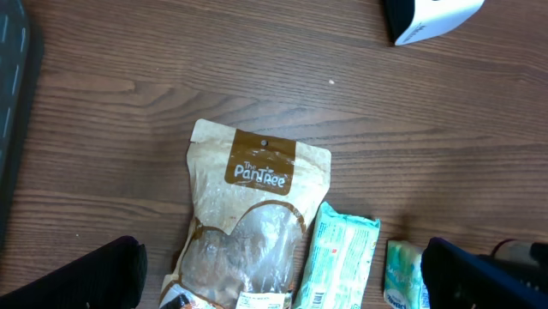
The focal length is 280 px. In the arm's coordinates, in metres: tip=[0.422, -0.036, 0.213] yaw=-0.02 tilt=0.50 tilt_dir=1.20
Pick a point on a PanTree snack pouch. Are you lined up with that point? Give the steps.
PanTree snack pouch: pixel (261, 175)
Where the gripper would land: (239, 190)
Gap right in the image ≈ 0.023 m
Gap up in the image ≈ 0.014 m
Image right, in the arm's axes = (cos(yaw), sin(yaw)) = (cos(-0.02), sin(-0.02)) = (1.000, -0.020)
Image up, in the arm's axes = (-sin(yaw), cos(yaw)) = (0.020, 1.000)
Move = gap right × image right + gap up × image up = 0.023 × (1.000, -0.020) + 0.014 × (0.020, 1.000) = (0.023, 0.014) m
New position = tip + move = (0.422, -0.036) + (0.023, 0.014) = (0.445, -0.022) m
Distance to move = √(0.023² + 0.014²) = 0.027 m
Lined up (within 0.02 m)? 0.027 ≥ 0.02, so no
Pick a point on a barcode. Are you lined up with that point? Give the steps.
Barcode: pixel (318, 295)
Where the gripper would land: (239, 190)
Gap right in the image ≈ 0.088 m
Gap up in the image ≈ -0.117 m
Image right, in the arm's axes = (cos(yaw), sin(yaw)) = (cos(-0.02), sin(-0.02)) = (1.000, -0.020)
Image up, in the arm's axes = (-sin(yaw), cos(yaw)) = (0.020, 1.000)
Move = gap right × image right + gap up × image up = 0.088 × (1.000, -0.020) + (-0.117) × (0.020, 1.000) = (0.086, -0.119) m
New position = tip + move = (0.422, -0.036) + (0.086, -0.119) = (0.508, -0.155) m
Distance to move = √(0.086² + (-0.119)²) = 0.147 m
Lined up (within 0.02 m)? 0.147 ≥ 0.02, so no
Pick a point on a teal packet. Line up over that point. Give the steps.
Teal packet: pixel (345, 237)
Where the gripper would land: (239, 190)
Gap right in the image ≈ 0.116 m
Gap up in the image ≈ -0.053 m
Image right, in the arm's axes = (cos(yaw), sin(yaw)) = (cos(-0.02), sin(-0.02)) = (1.000, -0.020)
Image up, in the arm's axes = (-sin(yaw), cos(yaw)) = (0.020, 1.000)
Move = gap right × image right + gap up × image up = 0.116 × (1.000, -0.020) + (-0.053) × (0.020, 1.000) = (0.115, -0.055) m
New position = tip + move = (0.422, -0.036) + (0.115, -0.055) = (0.537, -0.091) m
Distance to move = √(0.115² + (-0.055)²) = 0.127 m
Lined up already (within 0.02 m)? 0.127 ≥ 0.02, so no
